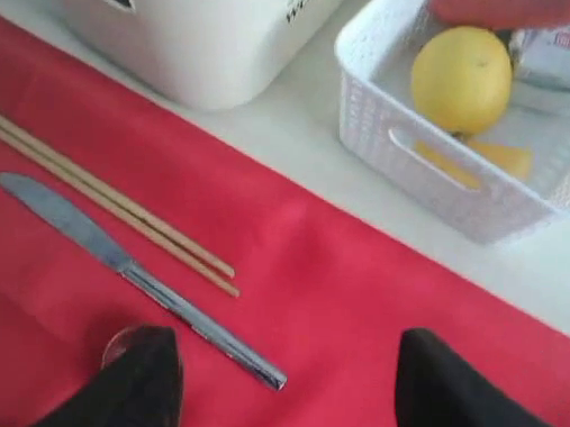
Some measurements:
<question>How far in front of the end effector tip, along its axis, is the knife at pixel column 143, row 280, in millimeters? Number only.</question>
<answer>180</answer>
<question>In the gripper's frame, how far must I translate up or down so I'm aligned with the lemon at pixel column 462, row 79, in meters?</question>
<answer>0.037 up</answer>
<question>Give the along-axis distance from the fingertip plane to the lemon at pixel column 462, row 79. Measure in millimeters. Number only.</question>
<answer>209</answer>
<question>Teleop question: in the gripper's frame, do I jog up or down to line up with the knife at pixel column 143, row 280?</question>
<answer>down</answer>
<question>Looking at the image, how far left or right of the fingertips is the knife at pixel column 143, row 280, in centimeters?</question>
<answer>8.0 to the left</answer>
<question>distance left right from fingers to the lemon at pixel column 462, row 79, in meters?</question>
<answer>0.097 to the right</answer>
